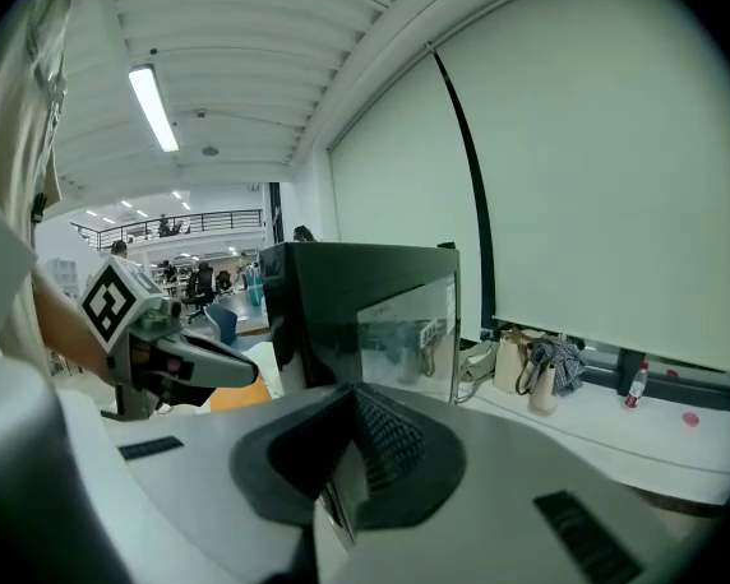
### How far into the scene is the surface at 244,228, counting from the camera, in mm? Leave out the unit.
6331

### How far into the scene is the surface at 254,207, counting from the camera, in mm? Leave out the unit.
6293

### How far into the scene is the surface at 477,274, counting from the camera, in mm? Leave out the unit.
1038

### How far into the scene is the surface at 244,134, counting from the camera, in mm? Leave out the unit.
1799

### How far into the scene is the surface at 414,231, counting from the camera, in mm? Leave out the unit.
1378

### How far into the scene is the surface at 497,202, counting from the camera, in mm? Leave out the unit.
881

